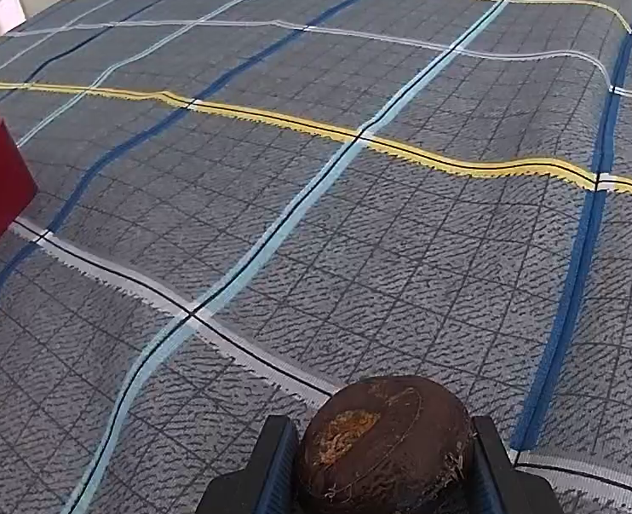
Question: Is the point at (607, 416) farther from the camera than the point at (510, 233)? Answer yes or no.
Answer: No

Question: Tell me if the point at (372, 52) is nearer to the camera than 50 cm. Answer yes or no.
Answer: Yes

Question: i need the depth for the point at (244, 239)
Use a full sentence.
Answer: The depth of the point at (244, 239) is 18.8 cm.

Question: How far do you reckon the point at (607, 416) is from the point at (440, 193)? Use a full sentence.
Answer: Measured point to point, the point at (607, 416) and the point at (440, 193) are 10.3 cm apart.

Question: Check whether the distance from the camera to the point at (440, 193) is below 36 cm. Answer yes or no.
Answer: Yes

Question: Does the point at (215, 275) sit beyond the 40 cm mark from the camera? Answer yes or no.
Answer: No

